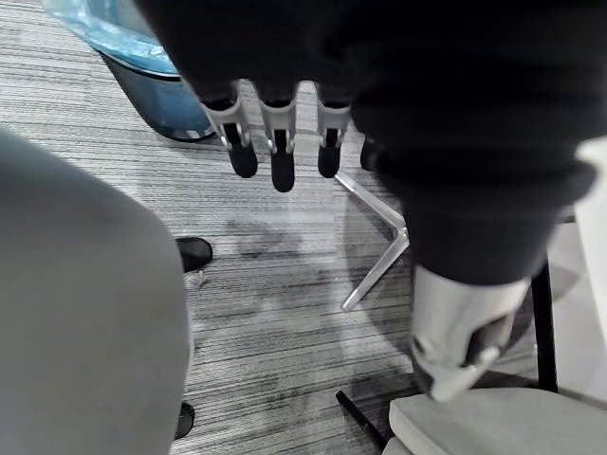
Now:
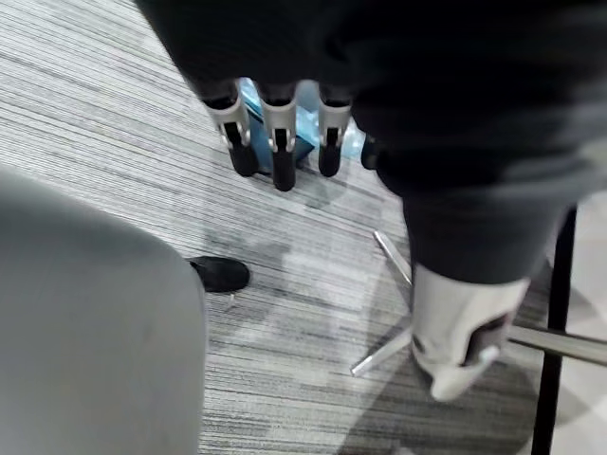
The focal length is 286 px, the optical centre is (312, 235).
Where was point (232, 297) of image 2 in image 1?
[201, 273]
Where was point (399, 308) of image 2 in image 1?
[374, 237]
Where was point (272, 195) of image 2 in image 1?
[209, 161]
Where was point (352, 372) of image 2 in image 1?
[343, 308]
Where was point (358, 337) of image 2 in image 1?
[340, 276]
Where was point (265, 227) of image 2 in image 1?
[212, 196]
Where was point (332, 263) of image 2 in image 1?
[293, 212]
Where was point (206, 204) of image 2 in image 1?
[141, 189]
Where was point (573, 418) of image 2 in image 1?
[565, 291]
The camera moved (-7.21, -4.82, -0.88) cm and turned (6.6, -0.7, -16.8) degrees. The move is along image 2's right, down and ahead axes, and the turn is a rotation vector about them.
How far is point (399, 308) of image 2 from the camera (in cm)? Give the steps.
In image 1: (374, 237)
Lens distortion: small
Corrected for the turn = (374, 237) rotated by (-6.6, 0.7, 16.8) degrees = (370, 288)
Parallax in x = 370 - 399 = -29 px
Pixels from centre = 370 - 312 = 58 px
Depth = (focal length * move right - pixels from centre * move ahead) / parallax = (286 * (-7.21) - 58 * (-0.88)) / (-29) = (-2062.06 - (-51.04)) / (-29) = -2011.02 / (-29) = 69.3 cm
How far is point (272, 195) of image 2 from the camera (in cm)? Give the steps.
In image 1: (209, 161)
Lens distortion: small
Corrected for the turn = (209, 161) rotated by (-6.6, 0.7, 16.8) degrees = (236, 170)
Parallax in x = 236 - 272 = -36 px
Pixels from centre = 236 - 312 = -76 px
Depth = (focal length * move right - pixels from centre * move ahead) / parallax = (286 * (-7.21) - (-76) * (-0.88)) / (-36) = (-2062.06 - 66.88) / (-36) = -2128.94 / (-36) = 59.1 cm
